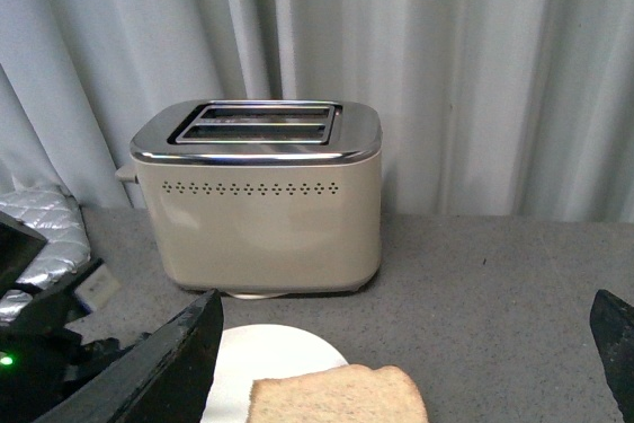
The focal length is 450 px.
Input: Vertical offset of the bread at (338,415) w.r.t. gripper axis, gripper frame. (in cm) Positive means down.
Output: 25.7
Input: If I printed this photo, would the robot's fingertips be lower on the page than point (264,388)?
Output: no
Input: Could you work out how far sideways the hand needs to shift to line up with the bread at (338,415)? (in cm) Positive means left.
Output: 2.6
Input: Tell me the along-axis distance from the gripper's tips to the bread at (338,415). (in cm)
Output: 14.7
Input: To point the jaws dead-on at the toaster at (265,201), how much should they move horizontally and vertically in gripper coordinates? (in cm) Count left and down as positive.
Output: (10.2, 15.0)
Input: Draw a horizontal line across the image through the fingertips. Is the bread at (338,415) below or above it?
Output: below
